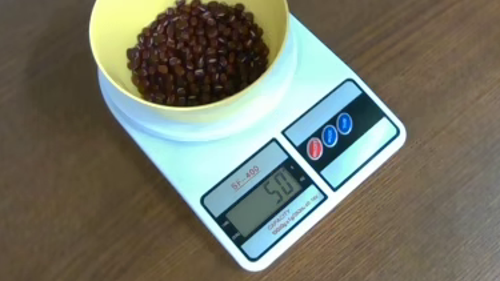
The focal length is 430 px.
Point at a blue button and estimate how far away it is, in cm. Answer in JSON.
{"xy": [344, 120], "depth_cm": 30.9}
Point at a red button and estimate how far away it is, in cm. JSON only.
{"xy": [315, 144], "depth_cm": 30.3}
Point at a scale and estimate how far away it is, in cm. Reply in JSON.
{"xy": [262, 180], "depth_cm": 29.4}
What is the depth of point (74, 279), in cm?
29.2
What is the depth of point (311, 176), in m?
0.298
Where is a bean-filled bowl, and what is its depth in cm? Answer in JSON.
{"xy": [190, 13], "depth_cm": 30.2}
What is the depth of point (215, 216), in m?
0.286
